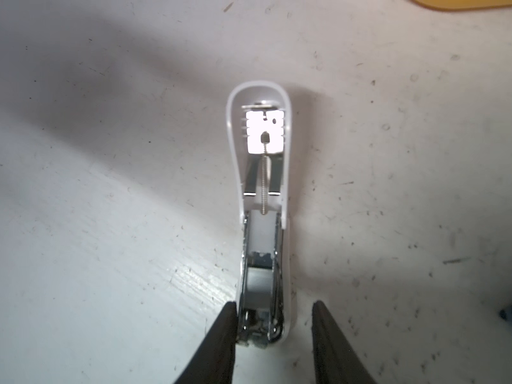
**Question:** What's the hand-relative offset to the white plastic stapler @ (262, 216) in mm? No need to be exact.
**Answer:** Left: 4 millimetres; up: 31 millimetres; forward: 23 millimetres

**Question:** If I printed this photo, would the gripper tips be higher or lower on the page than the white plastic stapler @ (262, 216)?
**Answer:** Lower

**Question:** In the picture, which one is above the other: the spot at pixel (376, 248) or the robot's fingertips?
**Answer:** The spot at pixel (376, 248)

